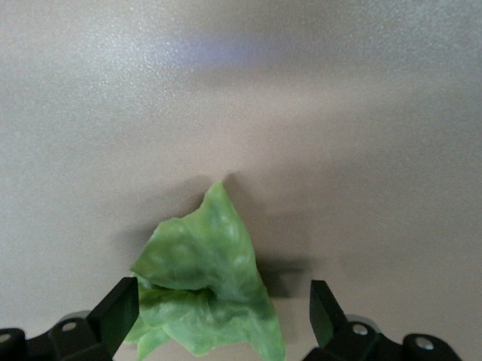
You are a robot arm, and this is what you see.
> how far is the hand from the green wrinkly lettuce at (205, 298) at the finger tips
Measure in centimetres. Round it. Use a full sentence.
The distance separating the green wrinkly lettuce at (205, 298) from the fingertips is 2 centimetres.
